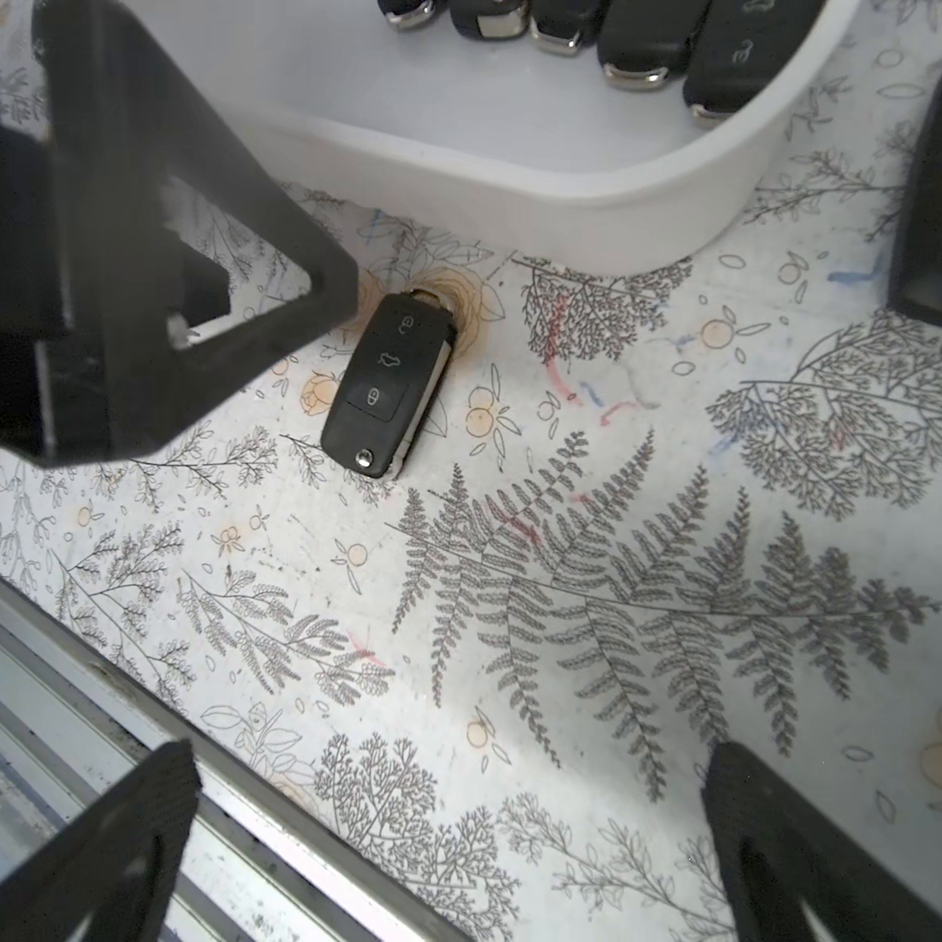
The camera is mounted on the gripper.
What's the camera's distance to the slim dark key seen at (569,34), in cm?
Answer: 18.6
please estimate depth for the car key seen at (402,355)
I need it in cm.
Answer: 19.0
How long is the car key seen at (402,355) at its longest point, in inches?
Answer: 2.6
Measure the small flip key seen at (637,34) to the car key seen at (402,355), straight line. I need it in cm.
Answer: 12.3
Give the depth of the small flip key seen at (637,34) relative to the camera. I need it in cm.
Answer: 17.1
